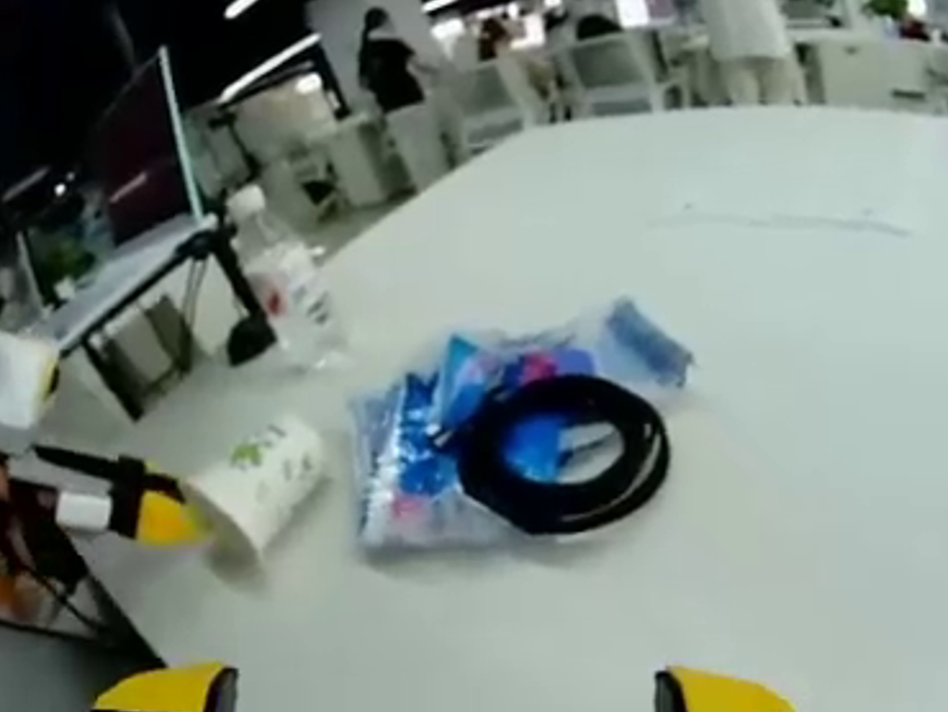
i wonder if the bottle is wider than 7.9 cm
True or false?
False.

